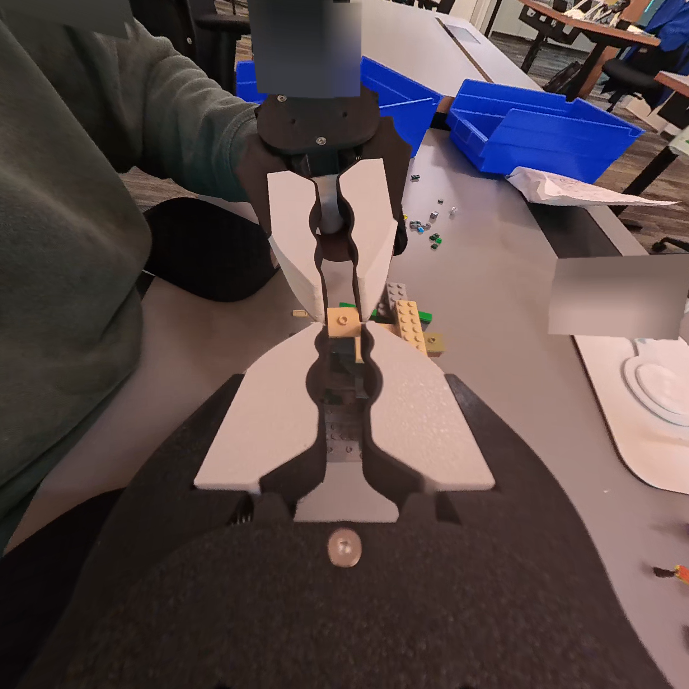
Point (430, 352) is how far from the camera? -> About 20.9 cm from the camera.
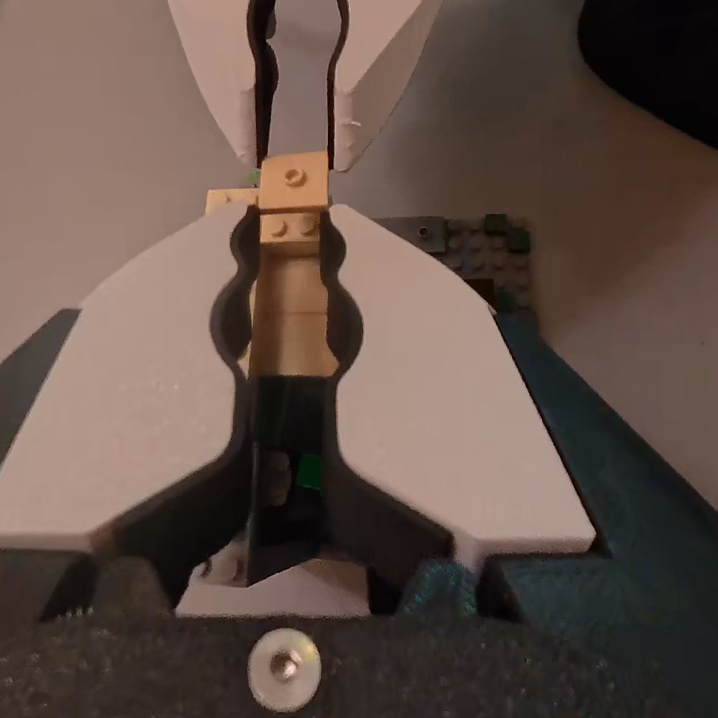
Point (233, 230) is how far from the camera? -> About 10.9 cm from the camera.
